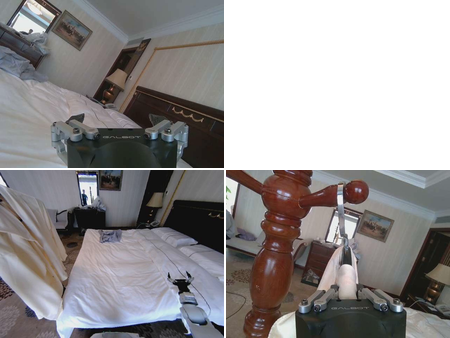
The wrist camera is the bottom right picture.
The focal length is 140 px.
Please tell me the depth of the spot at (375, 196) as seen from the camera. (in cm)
326.4 centimeters
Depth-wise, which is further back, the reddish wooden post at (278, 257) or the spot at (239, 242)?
the spot at (239, 242)
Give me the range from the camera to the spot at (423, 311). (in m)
2.080 meters
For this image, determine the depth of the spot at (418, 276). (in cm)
345.6 centimeters
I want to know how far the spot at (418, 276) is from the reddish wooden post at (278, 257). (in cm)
387.3 centimeters
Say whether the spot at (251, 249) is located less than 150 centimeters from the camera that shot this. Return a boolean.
false
